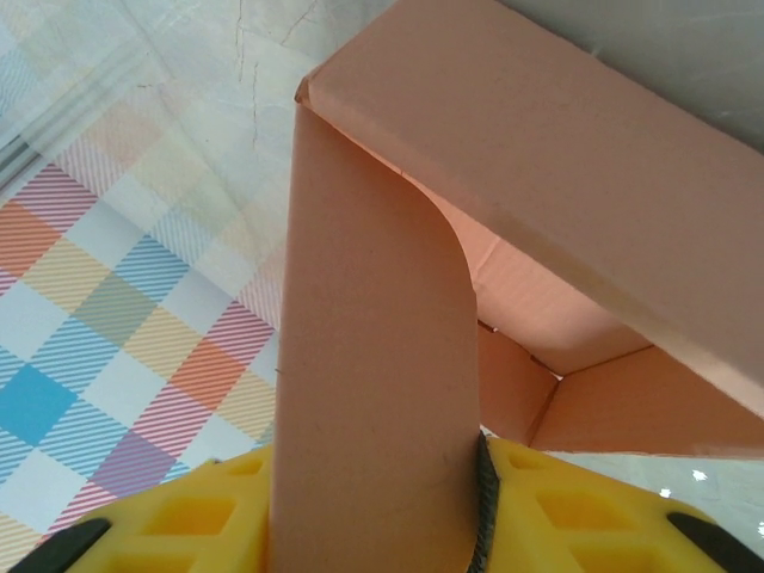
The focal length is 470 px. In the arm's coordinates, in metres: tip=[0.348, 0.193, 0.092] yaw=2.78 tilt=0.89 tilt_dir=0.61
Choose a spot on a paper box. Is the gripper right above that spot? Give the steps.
Paper box: at (475, 158)
Spot straight below the gripper: (566, 175)
Offset right in the picture ≈ -0.011 m
Offset up in the picture ≈ 0.042 m
Picture right, in the arm's axes = (cos(yaw), sin(yaw)) = (cos(2.78), sin(2.78)) = (-0.935, 0.354)
Picture up, in the arm's axes = (-sin(yaw), cos(yaw)) = (-0.354, -0.935)
Move = offset right × picture right + offset up × picture up = -0.011 × (-0.935, 0.354) + 0.042 × (-0.354, -0.935) = (-0.005, -0.043) m
Goal = tip + move = (0.348, 0.193) + (-0.005, -0.043) = (0.343, 0.150) m
Length of the move = √((-0.005)² + (-0.043)²) = 0.043 m
Lined up (within 0.02 m)? 0.043 ≥ 0.02, so no
